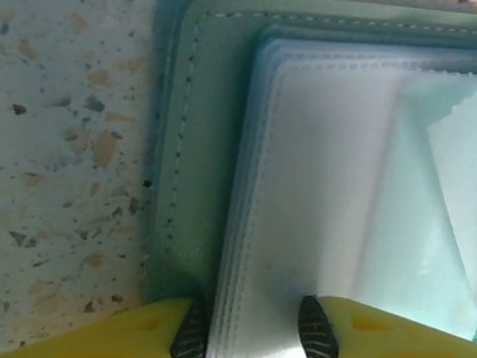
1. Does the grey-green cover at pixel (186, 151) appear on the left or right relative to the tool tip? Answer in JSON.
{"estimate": "left"}
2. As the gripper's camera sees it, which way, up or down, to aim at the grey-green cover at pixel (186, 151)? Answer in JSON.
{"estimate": "up"}
